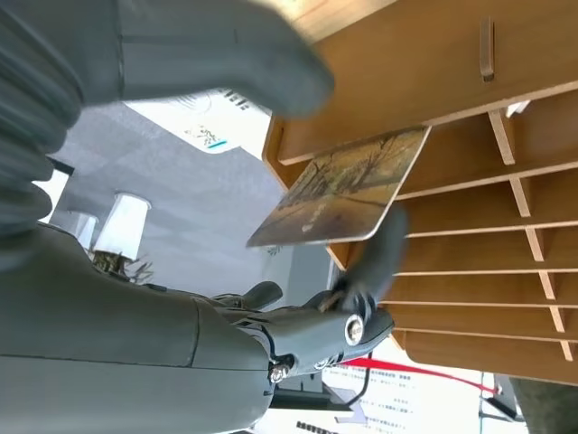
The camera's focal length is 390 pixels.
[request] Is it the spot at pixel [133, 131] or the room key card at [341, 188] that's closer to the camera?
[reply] That would be the room key card at [341, 188].
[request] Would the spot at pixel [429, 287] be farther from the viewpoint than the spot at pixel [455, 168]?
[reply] yes
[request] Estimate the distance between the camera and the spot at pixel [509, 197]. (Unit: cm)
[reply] It's 15.2cm away.
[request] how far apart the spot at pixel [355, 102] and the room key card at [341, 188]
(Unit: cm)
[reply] roughly 4.9cm
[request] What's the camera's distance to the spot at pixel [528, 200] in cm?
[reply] It's roughly 14.1cm from the lens.
